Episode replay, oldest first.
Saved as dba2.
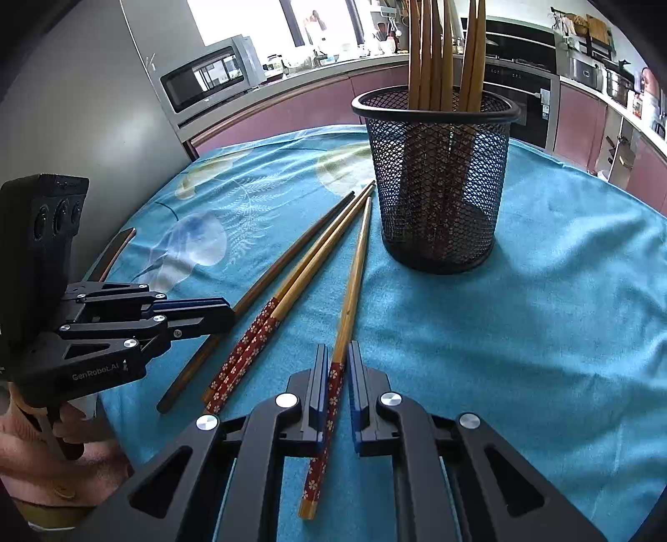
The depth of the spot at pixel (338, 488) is 9.0 cm.
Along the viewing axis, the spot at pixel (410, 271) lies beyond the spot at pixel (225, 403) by 2.6 cm.
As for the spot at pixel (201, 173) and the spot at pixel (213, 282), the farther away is the spot at pixel (201, 173).
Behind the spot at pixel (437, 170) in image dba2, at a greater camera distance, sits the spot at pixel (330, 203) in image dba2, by 12.1 cm.
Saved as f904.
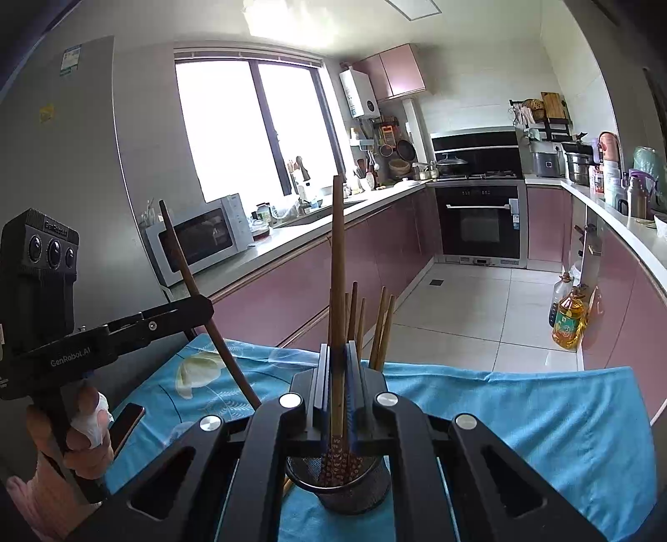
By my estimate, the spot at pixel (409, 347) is 146.8 cm from the camera.
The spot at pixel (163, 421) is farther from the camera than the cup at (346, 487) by 20.7 cm.
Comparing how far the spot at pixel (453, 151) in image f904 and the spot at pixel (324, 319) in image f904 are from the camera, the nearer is the spot at pixel (324, 319) in image f904.
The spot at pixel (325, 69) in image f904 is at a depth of 178.8 cm.
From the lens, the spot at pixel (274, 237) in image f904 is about 121.2 cm away.
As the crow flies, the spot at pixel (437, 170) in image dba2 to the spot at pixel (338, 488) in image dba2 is 15.1 cm.
